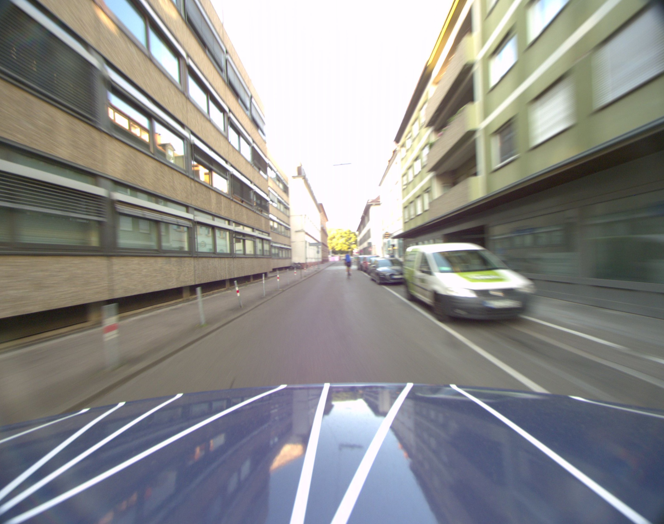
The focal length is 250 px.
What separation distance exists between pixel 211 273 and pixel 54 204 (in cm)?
587

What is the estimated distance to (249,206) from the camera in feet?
51.5

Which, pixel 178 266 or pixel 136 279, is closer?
pixel 136 279

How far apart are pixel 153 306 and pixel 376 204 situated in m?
43.5

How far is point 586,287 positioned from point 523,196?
264 centimetres

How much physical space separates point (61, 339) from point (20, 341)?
0.68m

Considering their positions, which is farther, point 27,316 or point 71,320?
point 71,320

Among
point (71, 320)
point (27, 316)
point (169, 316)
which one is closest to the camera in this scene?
point (27, 316)

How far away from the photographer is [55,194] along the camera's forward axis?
4.88 metres

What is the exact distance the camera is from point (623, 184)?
502 centimetres

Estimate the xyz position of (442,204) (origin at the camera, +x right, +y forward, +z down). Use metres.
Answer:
(5.79, 12.99, -3.02)

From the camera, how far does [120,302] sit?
6.23m

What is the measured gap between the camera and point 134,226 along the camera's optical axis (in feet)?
23.1

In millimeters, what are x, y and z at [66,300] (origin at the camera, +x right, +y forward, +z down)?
(-5523, 5007, 794)

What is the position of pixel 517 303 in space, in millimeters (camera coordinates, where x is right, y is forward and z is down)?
(3459, 4646, 775)

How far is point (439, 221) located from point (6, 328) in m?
13.6

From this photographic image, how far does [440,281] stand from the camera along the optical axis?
558 cm

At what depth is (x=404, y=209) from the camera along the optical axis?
893 inches

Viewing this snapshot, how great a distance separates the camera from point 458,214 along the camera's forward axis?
980 centimetres

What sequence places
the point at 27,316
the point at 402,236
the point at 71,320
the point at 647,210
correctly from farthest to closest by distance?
the point at 402,236, the point at 71,320, the point at 647,210, the point at 27,316

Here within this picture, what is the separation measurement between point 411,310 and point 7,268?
345 inches

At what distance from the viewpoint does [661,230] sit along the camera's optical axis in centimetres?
450

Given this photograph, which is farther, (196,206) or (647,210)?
(196,206)
